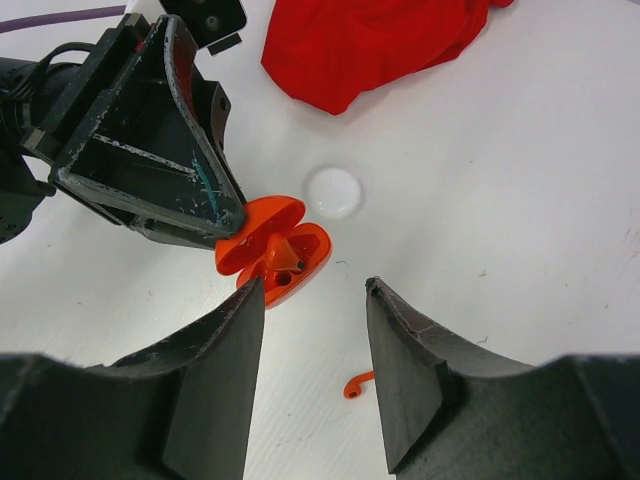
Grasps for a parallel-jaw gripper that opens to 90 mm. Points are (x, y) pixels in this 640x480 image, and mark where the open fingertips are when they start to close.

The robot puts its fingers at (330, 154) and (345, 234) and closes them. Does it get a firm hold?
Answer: Yes

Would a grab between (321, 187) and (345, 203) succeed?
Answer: No

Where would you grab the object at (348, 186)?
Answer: [[303, 175], [368, 210]]

